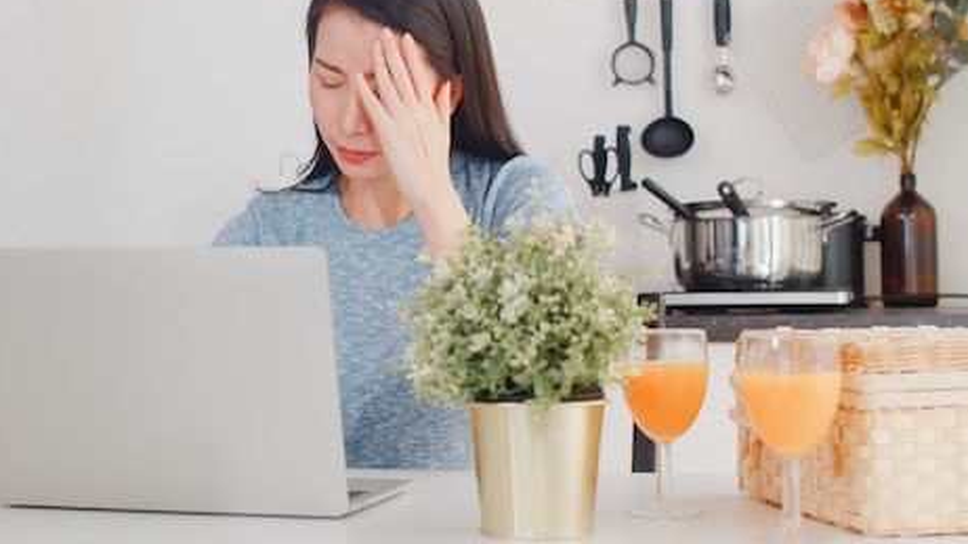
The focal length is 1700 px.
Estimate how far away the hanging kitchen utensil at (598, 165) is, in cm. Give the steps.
Edges: (595, 135), (602, 197)
True size ≈ 11.6 cm
Size in the image = √((602 - 595)² + (197 - 135)²) = 62 px
Depth = focal length × true size / size in the image = 1700 × 11.6 / 62 = 318.1 cm
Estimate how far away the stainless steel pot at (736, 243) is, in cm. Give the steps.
Edges: (641, 223), (859, 219)
True size ≈ 36.7 cm
Size in the image = √((859 - 641)² + (223 - 219)²) = 218 px
Depth = focal length × true size / size in the image = 1700 × 36.7 / 218 = 286.2 cm
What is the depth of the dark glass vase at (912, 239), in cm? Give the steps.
Edges: (907, 171), (911, 307)
True size ≈ 24.0 cm
Size in the image = √((911 - 907)² + (307 - 171)²) = 136 px
Depth = focal length × true size / size in the image = 1700 × 24.0 / 136 = 300.0 cm
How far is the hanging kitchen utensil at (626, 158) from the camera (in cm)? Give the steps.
Edges: (621, 125), (628, 191)
True size ≈ 12.5 cm
Size in the image = √((628 - 621)² + (191 - 125)²) = 66 px
Depth = focal length × true size / size in the image = 1700 × 12.5 / 66 = 322.0 cm
